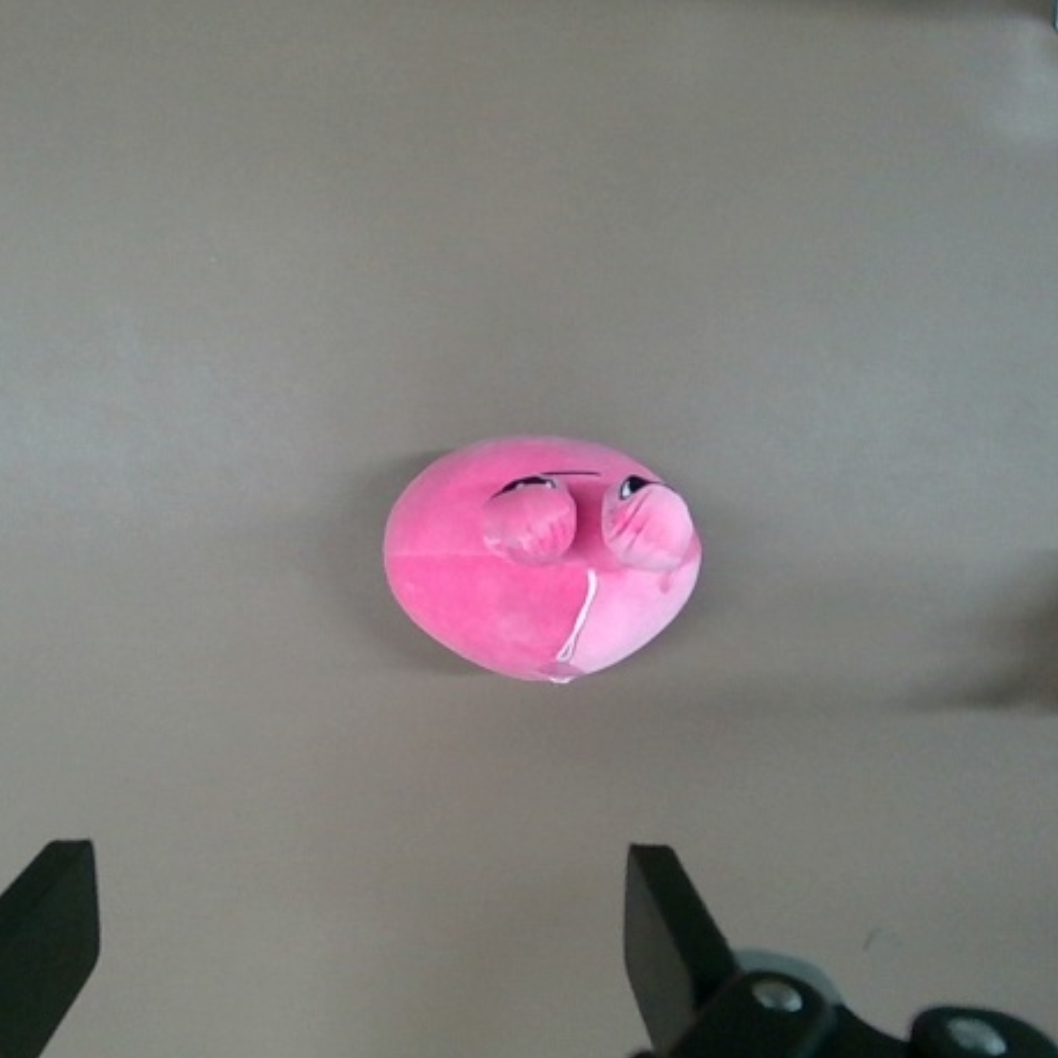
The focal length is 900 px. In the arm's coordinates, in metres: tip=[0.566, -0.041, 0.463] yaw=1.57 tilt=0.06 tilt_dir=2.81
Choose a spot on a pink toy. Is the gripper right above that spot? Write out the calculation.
Pink toy: pixel (540, 554)
Going straight down, the gripper lands at: (390, 628)
Gap right in the image ≈ 0.077 m
Gap up in the image ≈ 0.055 m
Image right, in the arm's axes = (cos(yaw), sin(yaw)) = (cos(1.57), sin(1.57)) = (0.001, 1.000)
Image up, in the arm's axes = (-sin(yaw), cos(yaw)) = (-1.000, 0.001)
Move = gap right × image right + gap up × image up = 0.077 × (0.001, 1.000) + 0.055 × (-1.000, 0.001) = (-0.055, 0.077) m
Target = tip + move = (0.566, -0.041) + (-0.055, 0.077) = (0.511, 0.036) m
Length of the move = √((-0.055)² + 0.077²) = 0.095 m
Lined up (within 0.02 m)? 0.095 ≥ 0.02, so no
